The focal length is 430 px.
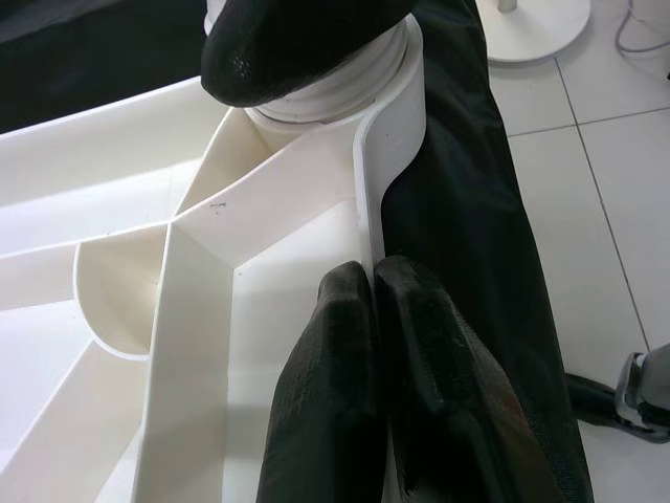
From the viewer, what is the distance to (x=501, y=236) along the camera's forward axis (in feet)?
0.406

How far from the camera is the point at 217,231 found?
5.34 inches

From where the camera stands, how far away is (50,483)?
11.9cm

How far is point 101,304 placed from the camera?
125mm

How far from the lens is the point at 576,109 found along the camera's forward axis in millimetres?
892

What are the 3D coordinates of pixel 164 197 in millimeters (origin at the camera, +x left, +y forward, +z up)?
(76, 180, 24)

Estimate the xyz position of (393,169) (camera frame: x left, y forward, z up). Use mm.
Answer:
(-16, 128, 25)

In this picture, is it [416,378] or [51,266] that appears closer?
[416,378]

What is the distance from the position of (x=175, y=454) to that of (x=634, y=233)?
906mm

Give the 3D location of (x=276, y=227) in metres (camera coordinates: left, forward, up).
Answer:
(0.022, 0.142, 0.008)

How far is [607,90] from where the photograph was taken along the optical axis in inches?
34.88

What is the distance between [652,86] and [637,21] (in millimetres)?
186

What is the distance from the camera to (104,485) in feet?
0.401

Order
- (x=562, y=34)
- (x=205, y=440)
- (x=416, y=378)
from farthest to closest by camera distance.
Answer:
(x=562, y=34) > (x=205, y=440) > (x=416, y=378)

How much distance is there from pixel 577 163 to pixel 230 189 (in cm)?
91.6

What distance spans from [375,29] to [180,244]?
0.085 metres

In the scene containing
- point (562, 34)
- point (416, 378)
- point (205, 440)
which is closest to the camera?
point (416, 378)

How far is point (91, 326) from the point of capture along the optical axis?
0.384 ft

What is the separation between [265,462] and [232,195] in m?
0.084

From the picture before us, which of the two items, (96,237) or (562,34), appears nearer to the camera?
(96,237)

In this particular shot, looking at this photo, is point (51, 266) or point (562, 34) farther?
point (562, 34)

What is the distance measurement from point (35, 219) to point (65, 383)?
0.356 feet

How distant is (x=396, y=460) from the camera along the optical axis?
0.231 ft
